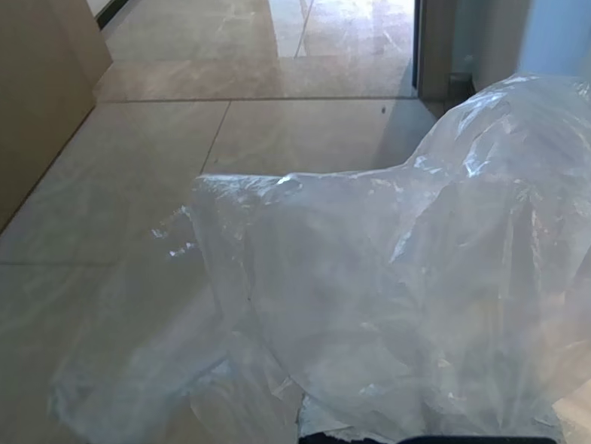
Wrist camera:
(1) What distance separates point (251, 65) from the camera (feet)?
Solution: 5.2 feet
(2) depth from camera for point (149, 166)
Answer in feet.
Solution: 4.2 feet
(3) depth from camera for point (41, 283)
Answer in feet.
Solution: 3.5 feet
(4) How far would I have to move to get from point (48, 148) to point (41, 283) in a straight line (feet)?
Solution: 1.4 feet
(5) Give me the range from the camera to point (173, 99). Answer in feet.
Solution: 4.9 feet
(6) Quick one: depth of point (92, 186) (feet)?
Solution: 4.1 feet
(7) Give the depth of point (48, 148) relative to the camera. Answer in feet.
Solution: 4.4 feet
